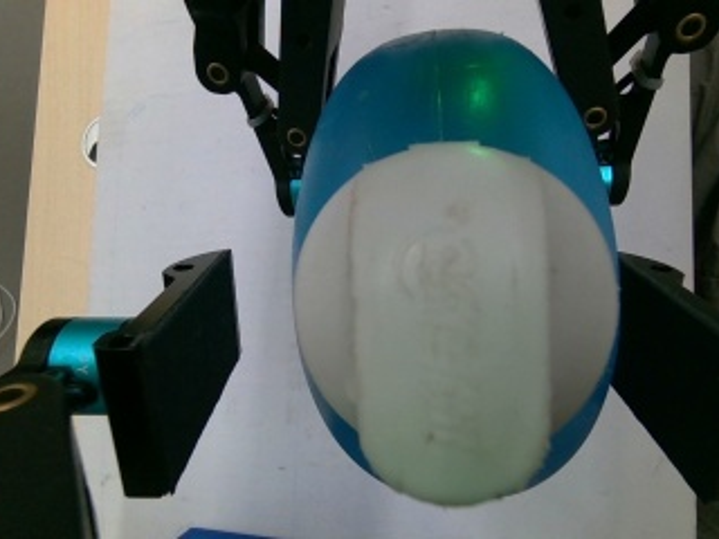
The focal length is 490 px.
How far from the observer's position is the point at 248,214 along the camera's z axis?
0.420 m

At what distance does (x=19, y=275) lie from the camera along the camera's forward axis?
1.196 metres

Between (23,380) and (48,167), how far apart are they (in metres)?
0.510

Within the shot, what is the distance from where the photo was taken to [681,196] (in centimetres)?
35.9

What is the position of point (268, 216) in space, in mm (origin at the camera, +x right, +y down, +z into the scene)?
(-77, -45, 417)

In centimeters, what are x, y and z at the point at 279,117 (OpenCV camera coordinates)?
(-2.1, -4.1, 13.1)

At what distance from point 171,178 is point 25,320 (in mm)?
207

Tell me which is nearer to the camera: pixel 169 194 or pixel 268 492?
pixel 268 492

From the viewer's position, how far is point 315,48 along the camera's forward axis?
11.7 cm

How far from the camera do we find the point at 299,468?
39.3 cm

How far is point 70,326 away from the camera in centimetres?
8.2

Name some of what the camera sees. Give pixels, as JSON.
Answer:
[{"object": "cap", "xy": [450, 337]}]

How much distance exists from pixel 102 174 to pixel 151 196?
0.056 metres

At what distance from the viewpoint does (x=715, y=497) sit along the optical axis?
72 millimetres

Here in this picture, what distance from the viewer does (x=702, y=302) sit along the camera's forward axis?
8.1 centimetres

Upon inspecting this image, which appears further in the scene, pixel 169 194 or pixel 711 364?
pixel 169 194

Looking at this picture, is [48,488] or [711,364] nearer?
[48,488]

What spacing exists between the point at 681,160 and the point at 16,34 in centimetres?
152.8
